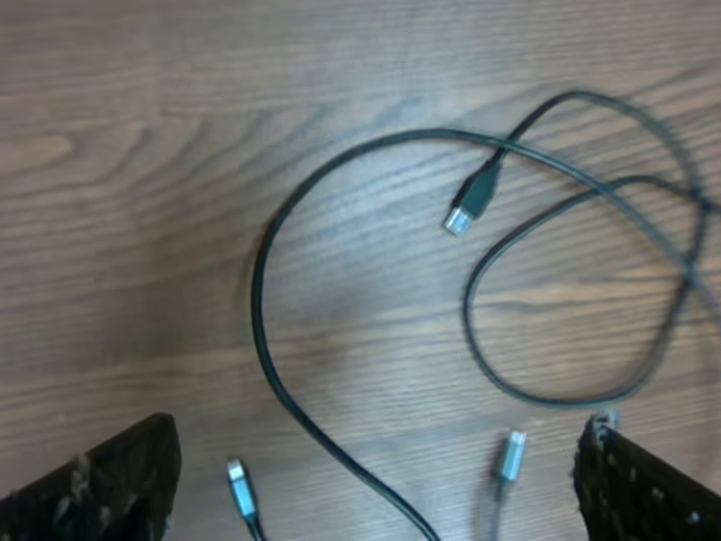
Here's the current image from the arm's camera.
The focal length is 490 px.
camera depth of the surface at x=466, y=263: 285 mm.
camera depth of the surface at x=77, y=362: 269 mm.
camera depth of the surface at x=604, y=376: 299 mm.
